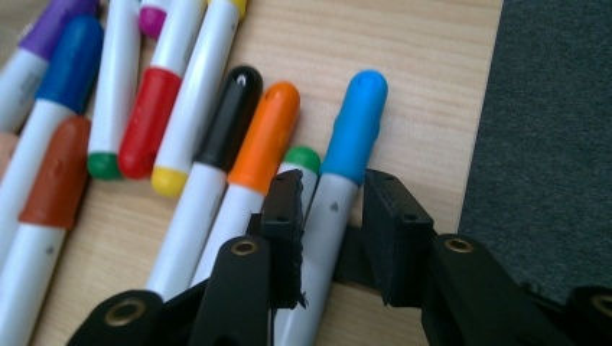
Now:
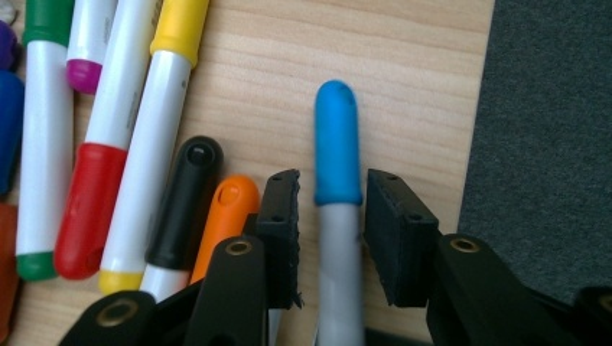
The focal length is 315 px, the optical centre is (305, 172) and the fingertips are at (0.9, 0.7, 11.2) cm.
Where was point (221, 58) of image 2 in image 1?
[265, 12]
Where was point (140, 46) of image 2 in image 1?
out of view
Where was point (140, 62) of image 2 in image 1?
[198, 9]
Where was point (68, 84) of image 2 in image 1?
[138, 27]
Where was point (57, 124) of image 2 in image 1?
[126, 56]
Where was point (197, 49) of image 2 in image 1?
[245, 3]
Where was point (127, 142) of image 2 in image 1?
[183, 71]
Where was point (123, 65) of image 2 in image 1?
[185, 7]
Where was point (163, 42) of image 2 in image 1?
out of view
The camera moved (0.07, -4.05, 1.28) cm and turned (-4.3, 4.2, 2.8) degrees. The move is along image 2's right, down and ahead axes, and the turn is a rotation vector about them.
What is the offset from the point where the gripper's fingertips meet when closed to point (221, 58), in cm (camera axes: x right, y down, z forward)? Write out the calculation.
Match in image 1: (265, 12)
Lens distortion: small
Without the rotation = (265, 12) rotated by (4.3, -4.2, -2.8) degrees = (230, -19)
Disparity in y = -19 - 58 = -77 px
Pixels from centre = -19 - 172 = -191 px
Depth = (focal length · move down - pixels from centre · move ahead) / disparity = (315 · (-4.05) - (-191) · 1.28) / (-77) = (-1275.75 - (-244.48)) / (-77) = -1031.27 / (-77) = 13.4 cm
Right of the camera = (x - centre x) · depth / focal length = (221 - 305) · 13.4 / 315 = -3.6 cm
Down from the camera = (y - centre y) · depth / focal length = (58 - 172) · 13.4 / 315 = -4.8 cm
From the fingertips = (right, down, depth) - fingertips = (-3.6, -4.8, 13.4) - (0.9, 0.7, 11.2) = (-4.5, -5.5, 2.2) cm
Between the fingers? no
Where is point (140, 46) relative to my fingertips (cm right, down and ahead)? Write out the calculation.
Match in image 1: out of view, so can't triangulate
Depth ≈ 12.3 cm
Right of the camera = (x - centre x) · depth / focal length = (140 - 305) · 12.3 / 315 = -6.4 cm
Down from the camera = (y - centre y) · depth / focal length = (46 - 172) · 12.3 / 315 = -4.9 cm
From the fingertips = (right, down, depth) - fingertips = (-6.4, -4.9, 12.3) - (0.9, 0.7, 11.2) = (-7.3, -5.6, 1.1) cm
Between the fingers? no
